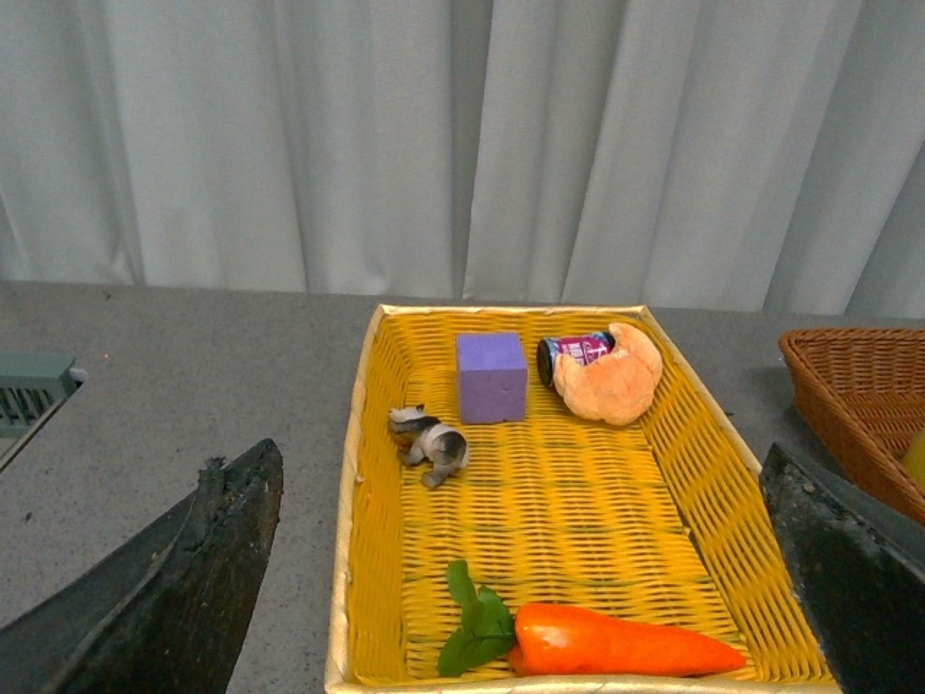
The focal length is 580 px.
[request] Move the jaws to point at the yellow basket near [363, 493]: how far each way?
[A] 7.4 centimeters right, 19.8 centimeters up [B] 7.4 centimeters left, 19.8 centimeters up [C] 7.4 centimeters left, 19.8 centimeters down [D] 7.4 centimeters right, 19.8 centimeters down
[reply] [C] 7.4 centimeters left, 19.8 centimeters down
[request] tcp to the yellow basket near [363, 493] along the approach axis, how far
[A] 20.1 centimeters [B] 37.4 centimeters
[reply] [A] 20.1 centimeters
